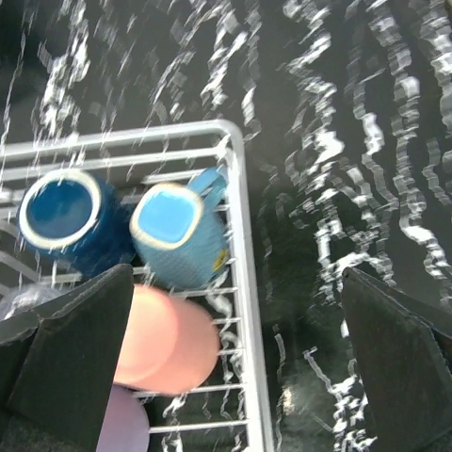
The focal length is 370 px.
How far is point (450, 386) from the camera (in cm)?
7.4
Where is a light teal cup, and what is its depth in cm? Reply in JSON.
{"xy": [176, 228], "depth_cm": 28.1}
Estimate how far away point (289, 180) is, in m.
0.42
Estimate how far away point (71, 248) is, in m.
0.30
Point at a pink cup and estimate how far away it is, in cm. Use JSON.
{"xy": [170, 346], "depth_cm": 22.9}
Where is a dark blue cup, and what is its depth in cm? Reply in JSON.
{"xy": [72, 218], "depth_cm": 31.2}
